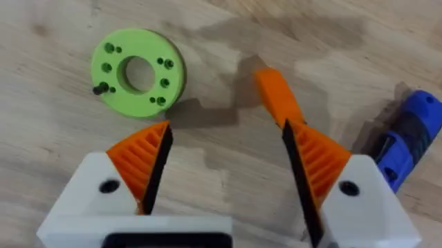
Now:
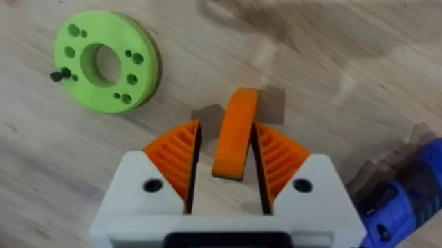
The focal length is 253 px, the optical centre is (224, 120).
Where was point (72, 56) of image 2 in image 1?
[109, 70]
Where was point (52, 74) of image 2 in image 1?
[94, 89]
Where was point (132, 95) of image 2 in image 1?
[166, 97]
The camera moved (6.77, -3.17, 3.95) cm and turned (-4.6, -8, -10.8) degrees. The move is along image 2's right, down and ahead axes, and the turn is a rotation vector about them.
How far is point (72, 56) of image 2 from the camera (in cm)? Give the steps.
Match in image 1: (109, 70)
Lens distortion: small
With the camera's turn undone = (109, 70) rotated by (4.6, 8, 10.8) degrees = (160, 35)
Parallax in x = 160 - 72 = 88 px
Pixels from centre = 160 - 224 = -64 px
Depth = (focal length * move right - pixels from centre * move ahead) / parallax = (253 * 6.77 - (-64) * 3.95) / 88 = (1712.81 - (-252.8)) / 88 = 1965.61 / 88 = 22.3 cm
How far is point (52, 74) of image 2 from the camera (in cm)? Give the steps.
Match in image 1: (94, 89)
Lens distortion: small
With the camera's turn undone = (94, 89) rotated by (4.6, 8, 10.8) degrees = (143, 51)
Parallax in x = 143 - 52 = 91 px
Pixels from centre = 143 - 224 = -81 px
Depth = (focal length * move right - pixels from centre * move ahead) / parallax = (253 * 6.77 - (-81) * 3.95) / 91 = (1712.81 - (-319.95)) / 91 = 2032.76 / 91 = 22.3 cm
